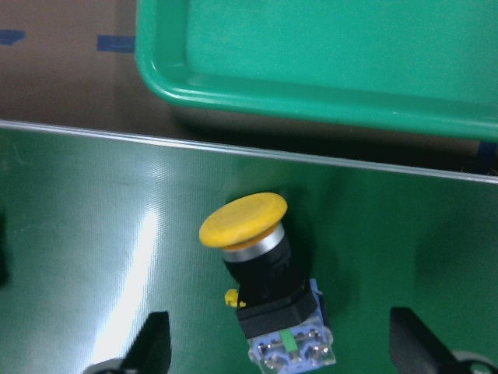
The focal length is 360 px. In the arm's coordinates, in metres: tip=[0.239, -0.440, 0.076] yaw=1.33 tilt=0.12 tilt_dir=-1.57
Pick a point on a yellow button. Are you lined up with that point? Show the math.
Yellow button: at (250, 216)
Going straight down, the gripper lands at: (277, 317)
Gap right in the picture: about -0.010 m
Gap up in the picture: about 0.046 m
Picture right, in the arm's axes = (cos(yaw), sin(yaw)) = (cos(1.33), sin(1.33)) = (0.238, 0.971)
Picture up, in the arm's axes = (-sin(yaw), cos(yaw)) = (-0.971, 0.238)
Move = gap right * picture right + gap up * picture up = -0.010 * (0.238, 0.971) + 0.046 * (-0.971, 0.238) = (-0.047, 0.001) m
Goal = tip + move = (0.239, -0.440) + (-0.047, 0.001) = (0.192, -0.439) m
Length of the move = sqrt((-0.047)^2 + 0.001^2) = 0.047 m
Lined up (within 0.02 m)? 0.047 >= 0.02, so no
